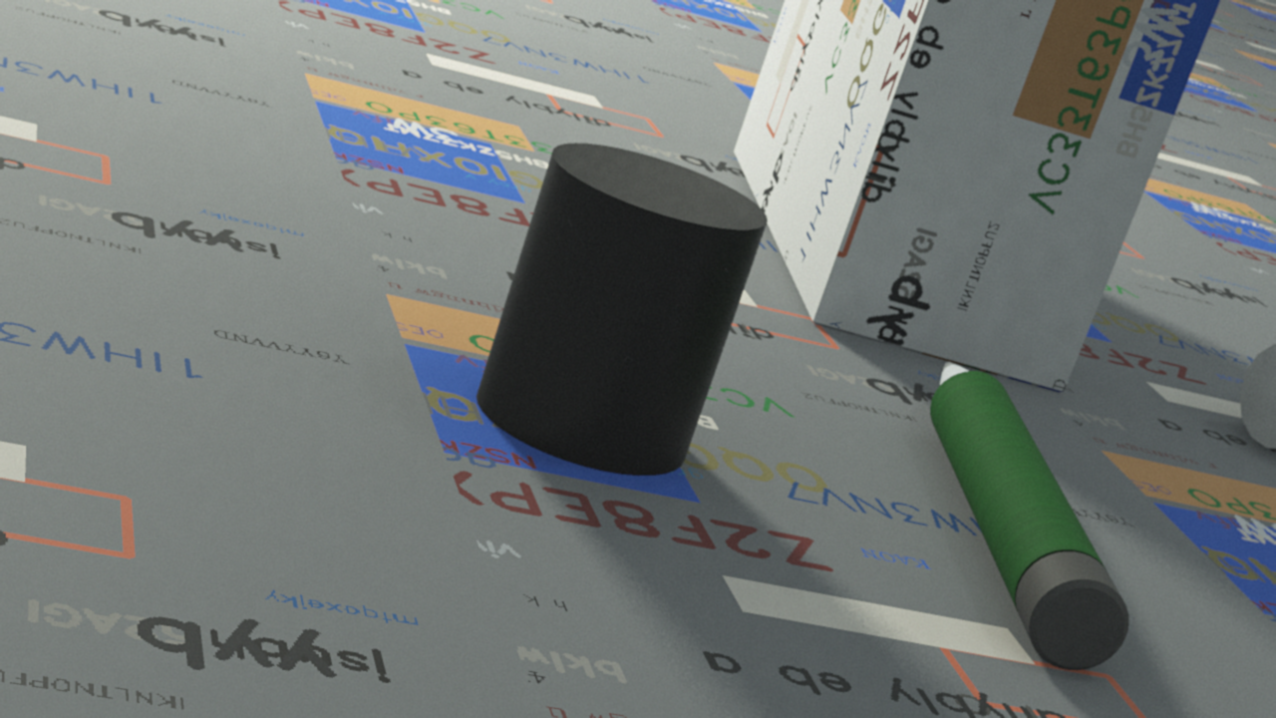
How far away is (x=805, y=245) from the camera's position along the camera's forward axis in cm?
52.9

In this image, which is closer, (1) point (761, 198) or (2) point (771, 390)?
(2) point (771, 390)

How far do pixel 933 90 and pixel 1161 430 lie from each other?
0.317 ft

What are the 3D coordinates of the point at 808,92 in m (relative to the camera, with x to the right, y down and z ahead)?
(0.043, -0.068, 0.569)

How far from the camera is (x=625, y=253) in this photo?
367 millimetres

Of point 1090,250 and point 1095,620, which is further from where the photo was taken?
point 1090,250

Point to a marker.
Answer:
(1028, 524)

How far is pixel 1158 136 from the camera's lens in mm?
495

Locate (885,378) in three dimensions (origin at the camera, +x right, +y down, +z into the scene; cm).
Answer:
(5.3, 0.4, 48.3)

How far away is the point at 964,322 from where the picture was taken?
50.7cm

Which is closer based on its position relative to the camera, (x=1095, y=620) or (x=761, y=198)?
(x=1095, y=620)

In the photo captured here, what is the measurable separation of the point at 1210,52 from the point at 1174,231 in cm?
59.0

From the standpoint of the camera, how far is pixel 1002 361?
51.1 centimetres

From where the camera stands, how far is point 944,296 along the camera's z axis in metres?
0.50

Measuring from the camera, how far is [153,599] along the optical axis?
0.29m

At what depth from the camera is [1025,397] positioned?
0.50 meters

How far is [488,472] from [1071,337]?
192 mm

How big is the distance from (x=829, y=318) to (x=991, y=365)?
0.04 metres
